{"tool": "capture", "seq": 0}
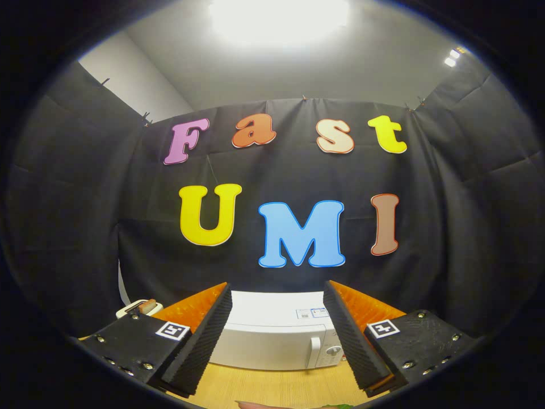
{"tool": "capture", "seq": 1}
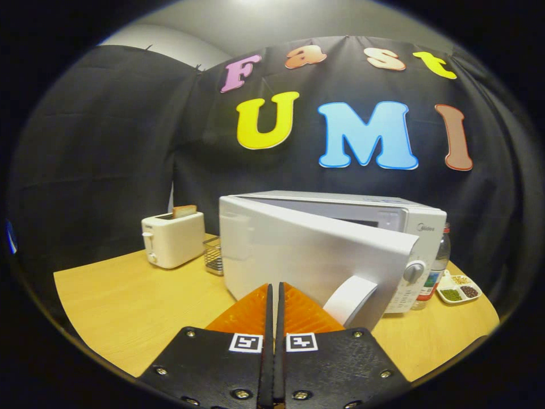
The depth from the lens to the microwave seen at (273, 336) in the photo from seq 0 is 33.5 centimetres.
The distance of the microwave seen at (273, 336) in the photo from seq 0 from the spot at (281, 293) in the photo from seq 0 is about 26.5 centimetres.
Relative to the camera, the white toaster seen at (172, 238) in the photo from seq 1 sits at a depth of 47.0 centimetres.
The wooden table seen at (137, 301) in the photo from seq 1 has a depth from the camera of 28.6 centimetres.
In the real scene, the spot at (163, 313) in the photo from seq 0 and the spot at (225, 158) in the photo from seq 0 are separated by 85.0 centimetres, point to point.
